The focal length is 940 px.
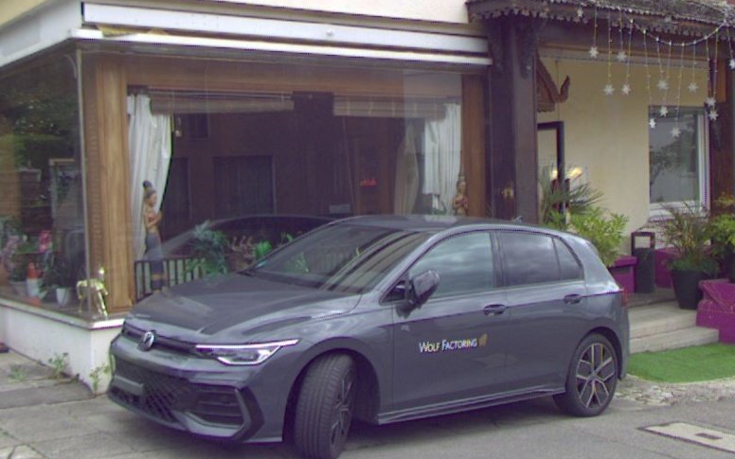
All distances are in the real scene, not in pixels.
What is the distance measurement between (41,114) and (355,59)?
353 cm

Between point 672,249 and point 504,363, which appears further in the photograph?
point 672,249

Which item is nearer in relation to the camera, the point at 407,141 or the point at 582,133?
the point at 407,141

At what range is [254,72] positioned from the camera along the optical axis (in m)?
8.18

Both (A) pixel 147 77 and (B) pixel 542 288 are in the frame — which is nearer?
(B) pixel 542 288

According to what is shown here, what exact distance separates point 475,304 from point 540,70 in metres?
5.19

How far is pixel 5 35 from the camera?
8.46 metres

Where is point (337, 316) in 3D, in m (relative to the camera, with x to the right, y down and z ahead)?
(-0.18, 0.50, 5.62)

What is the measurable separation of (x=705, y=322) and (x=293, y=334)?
770 centimetres

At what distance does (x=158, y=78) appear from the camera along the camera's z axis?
7.64 meters

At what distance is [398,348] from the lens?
5.92 m

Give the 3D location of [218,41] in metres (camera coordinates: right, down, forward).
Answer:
(-1.22, -1.48, 7.61)

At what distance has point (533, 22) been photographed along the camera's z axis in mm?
9370

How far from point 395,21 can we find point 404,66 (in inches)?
16.4

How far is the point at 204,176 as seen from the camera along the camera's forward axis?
499 inches

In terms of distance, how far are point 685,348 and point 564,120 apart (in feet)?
9.51

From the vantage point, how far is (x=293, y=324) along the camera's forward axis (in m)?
5.44

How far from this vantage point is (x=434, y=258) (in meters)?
7.63

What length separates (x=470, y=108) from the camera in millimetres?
9688

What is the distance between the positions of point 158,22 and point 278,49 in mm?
1126

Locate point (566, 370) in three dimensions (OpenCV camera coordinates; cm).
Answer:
(147, 101, 706)

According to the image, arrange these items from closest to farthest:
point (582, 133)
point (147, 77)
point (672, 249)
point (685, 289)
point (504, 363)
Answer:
point (504, 363) → point (147, 77) → point (685, 289) → point (582, 133) → point (672, 249)

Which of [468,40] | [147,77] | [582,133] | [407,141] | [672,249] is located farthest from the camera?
[672,249]
